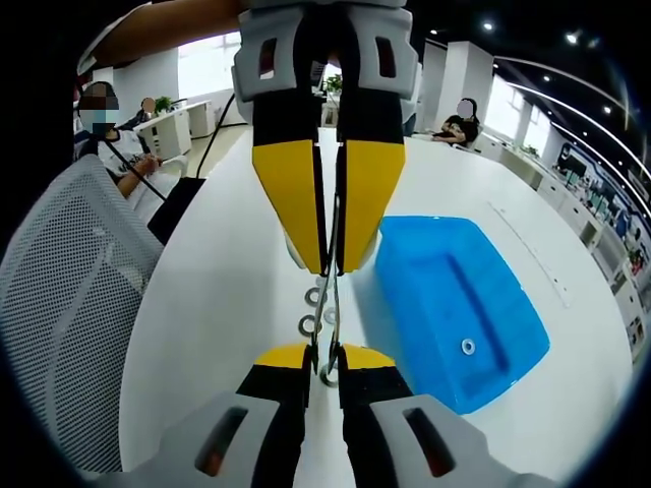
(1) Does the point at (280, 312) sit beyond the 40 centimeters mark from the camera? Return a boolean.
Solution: False
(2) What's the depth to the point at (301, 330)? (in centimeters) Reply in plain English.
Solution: Approximately 16 centimeters.
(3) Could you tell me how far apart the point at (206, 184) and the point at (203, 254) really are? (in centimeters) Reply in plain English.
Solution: About 18 centimeters apart.
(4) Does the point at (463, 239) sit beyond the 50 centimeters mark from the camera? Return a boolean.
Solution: False
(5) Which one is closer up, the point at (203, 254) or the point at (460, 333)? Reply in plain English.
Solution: The point at (460, 333) is the nearer one.
